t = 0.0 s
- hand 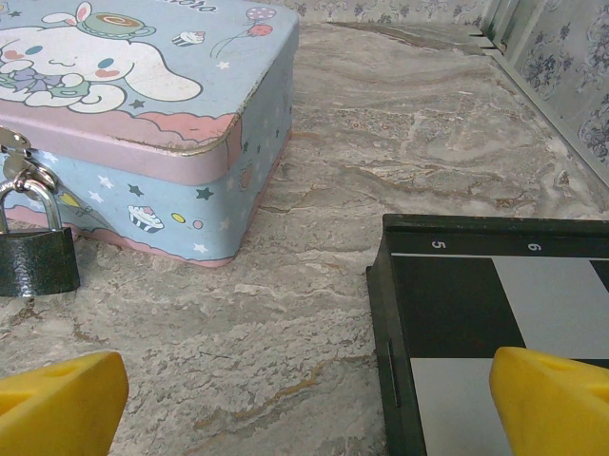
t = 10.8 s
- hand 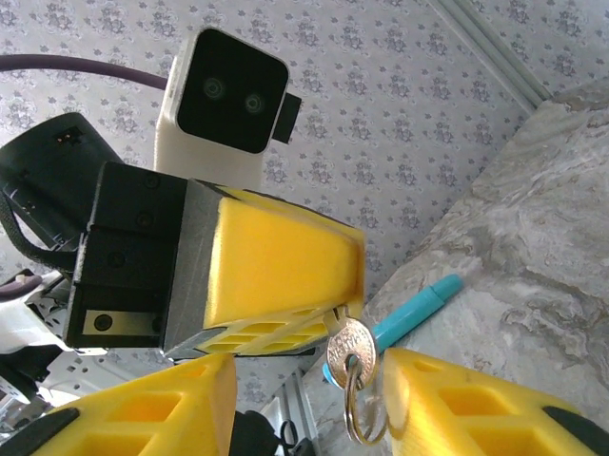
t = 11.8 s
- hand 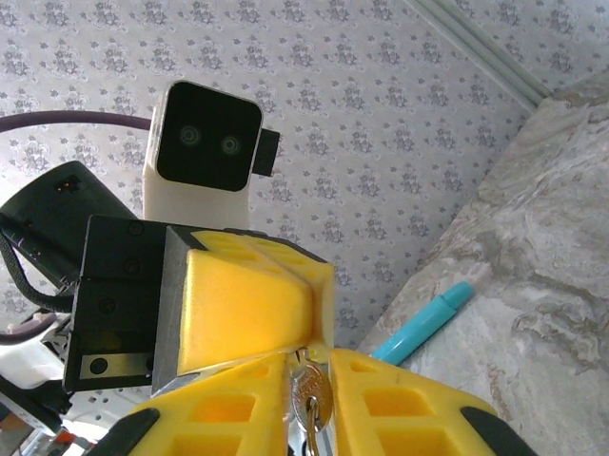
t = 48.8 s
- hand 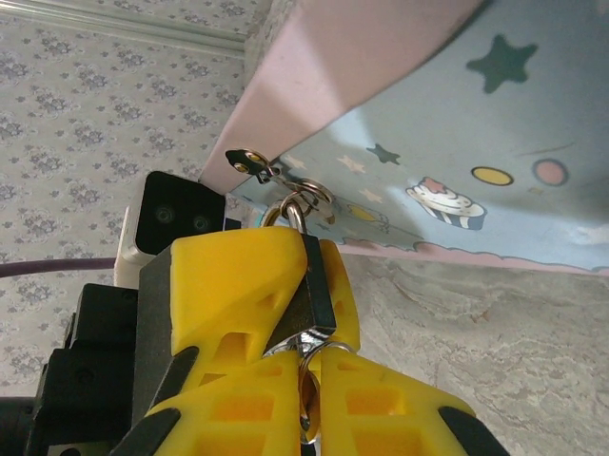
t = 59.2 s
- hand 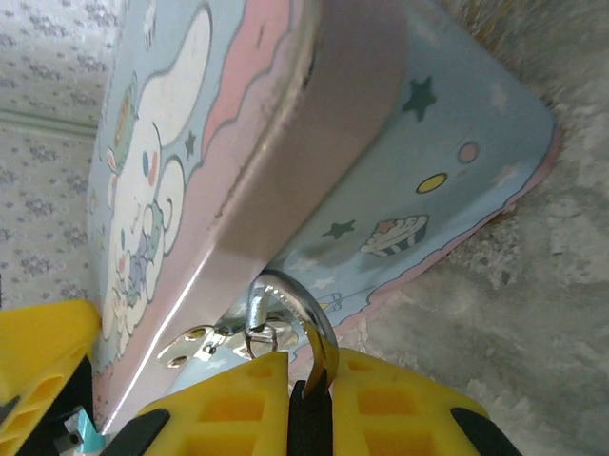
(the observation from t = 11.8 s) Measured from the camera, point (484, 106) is 71.0 centimeters away.
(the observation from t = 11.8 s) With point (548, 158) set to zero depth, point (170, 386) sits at -44.2 centimeters.
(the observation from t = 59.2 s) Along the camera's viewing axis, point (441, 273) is 10.9 centimeters out.
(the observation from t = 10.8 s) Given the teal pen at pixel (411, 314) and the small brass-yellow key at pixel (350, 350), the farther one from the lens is the teal pen.
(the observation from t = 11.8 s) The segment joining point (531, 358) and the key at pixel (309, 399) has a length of 34.5 centimeters.
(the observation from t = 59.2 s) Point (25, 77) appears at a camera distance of 62.3 centimeters.
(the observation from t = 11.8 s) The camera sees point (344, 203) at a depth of 69.0 centimeters.
